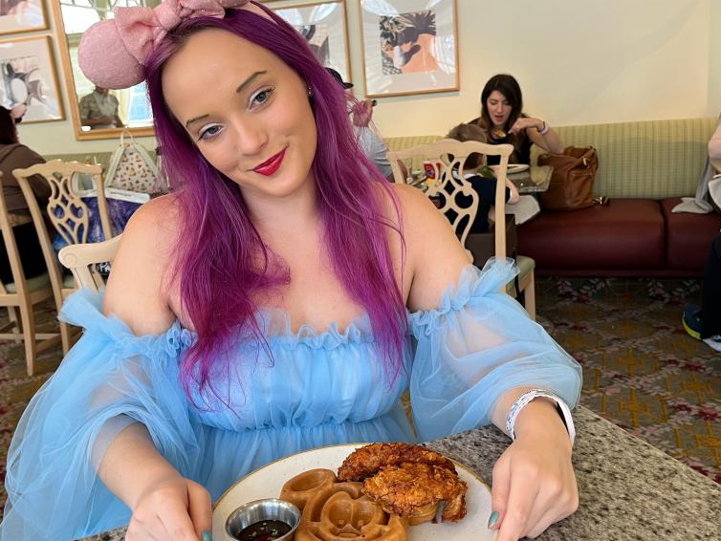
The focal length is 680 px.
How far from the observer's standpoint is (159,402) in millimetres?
1092

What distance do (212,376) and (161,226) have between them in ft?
0.96

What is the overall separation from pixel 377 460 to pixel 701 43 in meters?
4.68

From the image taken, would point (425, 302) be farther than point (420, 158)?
No

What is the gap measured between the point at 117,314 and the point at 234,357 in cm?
22

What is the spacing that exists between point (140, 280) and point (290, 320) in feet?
0.88

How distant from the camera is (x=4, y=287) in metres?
3.73

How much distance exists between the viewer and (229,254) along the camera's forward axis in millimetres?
1171

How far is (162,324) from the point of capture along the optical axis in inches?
45.3

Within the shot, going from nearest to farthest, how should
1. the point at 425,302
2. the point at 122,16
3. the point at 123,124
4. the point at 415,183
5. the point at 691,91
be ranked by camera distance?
the point at 122,16
the point at 425,302
the point at 415,183
the point at 691,91
the point at 123,124

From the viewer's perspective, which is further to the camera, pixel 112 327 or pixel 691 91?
pixel 691 91

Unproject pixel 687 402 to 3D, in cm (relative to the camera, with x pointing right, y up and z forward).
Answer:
(135, -55, 287)

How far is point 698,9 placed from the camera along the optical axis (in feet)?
14.8

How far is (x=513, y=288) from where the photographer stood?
10.7 ft

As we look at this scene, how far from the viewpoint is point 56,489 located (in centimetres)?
99

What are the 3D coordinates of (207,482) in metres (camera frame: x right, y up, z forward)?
(-0.26, -0.36, 1.14)

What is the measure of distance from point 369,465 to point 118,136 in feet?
18.4

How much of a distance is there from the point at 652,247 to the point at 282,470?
3.66m

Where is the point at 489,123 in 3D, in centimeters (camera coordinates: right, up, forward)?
(84, 96, 453)

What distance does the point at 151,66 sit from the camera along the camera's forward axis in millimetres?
1047

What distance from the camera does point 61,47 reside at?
5.70m

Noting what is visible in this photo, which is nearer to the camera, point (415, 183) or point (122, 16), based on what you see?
point (122, 16)

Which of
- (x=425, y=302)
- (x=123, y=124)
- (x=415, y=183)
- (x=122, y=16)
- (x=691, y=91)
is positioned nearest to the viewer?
(x=122, y=16)
